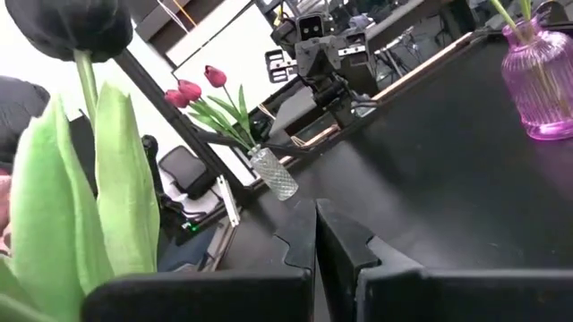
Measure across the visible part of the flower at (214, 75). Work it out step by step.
Physical span: about 4.8 cm
Edges: (205, 66), (224, 85)
Apparent span = sqrt((224 - 205)^2 + (85 - 66)^2) = 27 px
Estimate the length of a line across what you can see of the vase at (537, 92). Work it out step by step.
Physical span: about 12.6 cm
Edges: (537, 20), (537, 139)
Apparent span = 139 - 20 = 119 px
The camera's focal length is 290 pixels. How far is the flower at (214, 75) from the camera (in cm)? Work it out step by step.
Depth = focal length * physical span / apparent span = 290 * 4.8 / 27 = 51.6 cm
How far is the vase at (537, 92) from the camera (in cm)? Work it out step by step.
Depth = focal length * physical span / apparent span = 290 * 12.6 / 119 = 30.7 cm
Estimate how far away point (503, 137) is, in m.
0.368
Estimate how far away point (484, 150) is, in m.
0.371
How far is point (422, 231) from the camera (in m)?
0.326
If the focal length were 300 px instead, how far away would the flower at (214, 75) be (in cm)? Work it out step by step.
Depth = focal length * physical span / apparent span = 300 * 4.8 / 27 = 53.3 cm
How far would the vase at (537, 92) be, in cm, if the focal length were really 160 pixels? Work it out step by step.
Depth = focal length * physical span / apparent span = 160 * 12.6 / 119 = 16.9 cm
